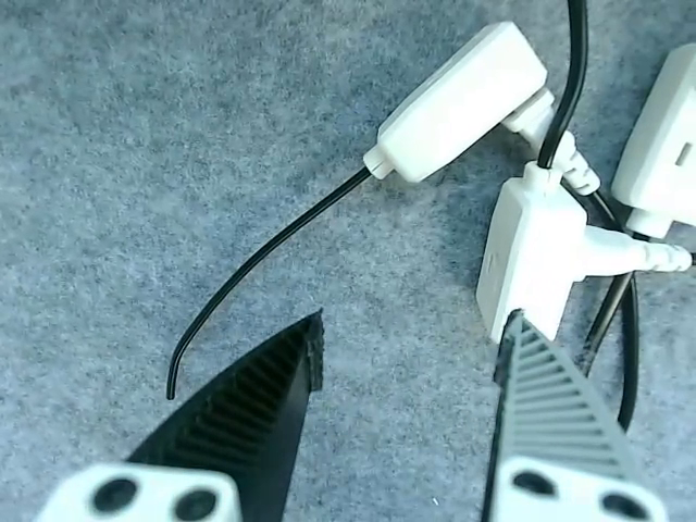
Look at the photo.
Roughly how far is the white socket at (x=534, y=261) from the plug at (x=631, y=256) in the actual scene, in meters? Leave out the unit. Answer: 0.034
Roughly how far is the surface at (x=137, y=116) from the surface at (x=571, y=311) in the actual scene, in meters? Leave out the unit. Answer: 0.181
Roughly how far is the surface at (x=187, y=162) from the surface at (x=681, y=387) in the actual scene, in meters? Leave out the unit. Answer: 0.211
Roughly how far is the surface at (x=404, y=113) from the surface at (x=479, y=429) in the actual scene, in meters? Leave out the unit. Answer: 0.135
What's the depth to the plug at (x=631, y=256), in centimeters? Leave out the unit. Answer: 15.6
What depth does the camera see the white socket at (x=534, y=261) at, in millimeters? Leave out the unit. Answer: 148
